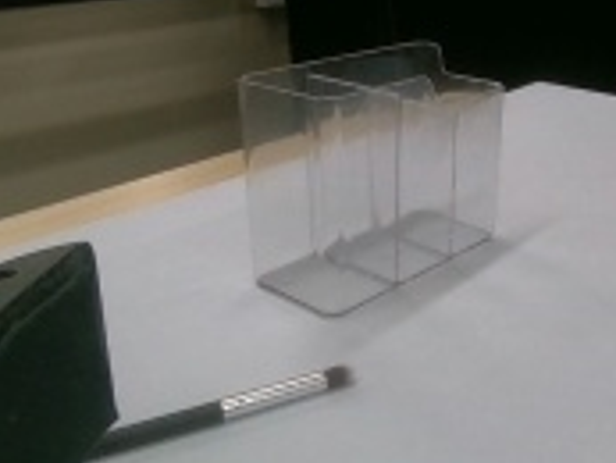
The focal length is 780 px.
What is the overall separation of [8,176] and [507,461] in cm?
153.5

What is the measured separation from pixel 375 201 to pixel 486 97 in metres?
0.088

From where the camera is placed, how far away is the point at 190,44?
1835 millimetres

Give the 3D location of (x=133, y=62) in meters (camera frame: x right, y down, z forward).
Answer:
(-0.375, -0.371, 1.745)

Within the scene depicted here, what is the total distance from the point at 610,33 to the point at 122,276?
1.206 m

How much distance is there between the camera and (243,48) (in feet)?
6.362

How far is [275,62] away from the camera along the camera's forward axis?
2.022 metres

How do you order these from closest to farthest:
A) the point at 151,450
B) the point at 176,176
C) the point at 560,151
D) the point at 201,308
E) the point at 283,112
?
the point at 151,450 < the point at 283,112 < the point at 201,308 < the point at 560,151 < the point at 176,176

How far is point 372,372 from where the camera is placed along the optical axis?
12.23 inches

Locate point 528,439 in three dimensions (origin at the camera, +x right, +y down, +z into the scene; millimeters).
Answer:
(78, 74, 267)

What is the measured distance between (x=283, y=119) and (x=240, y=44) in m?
1.661

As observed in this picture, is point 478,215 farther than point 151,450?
Yes

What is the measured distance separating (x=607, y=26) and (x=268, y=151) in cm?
119.9

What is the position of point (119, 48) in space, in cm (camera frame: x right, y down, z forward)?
(-39.8, -39.5, 171.4)

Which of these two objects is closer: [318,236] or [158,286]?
[318,236]

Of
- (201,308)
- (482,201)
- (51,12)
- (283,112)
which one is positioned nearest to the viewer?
(283,112)

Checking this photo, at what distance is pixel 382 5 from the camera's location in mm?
1597

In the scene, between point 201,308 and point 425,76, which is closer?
point 201,308

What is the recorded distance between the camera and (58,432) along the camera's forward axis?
0.274 feet

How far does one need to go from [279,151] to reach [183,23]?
5.100ft

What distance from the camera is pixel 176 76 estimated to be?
1.830 m

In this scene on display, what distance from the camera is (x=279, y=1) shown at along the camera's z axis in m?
1.968

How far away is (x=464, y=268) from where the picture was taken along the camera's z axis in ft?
1.273
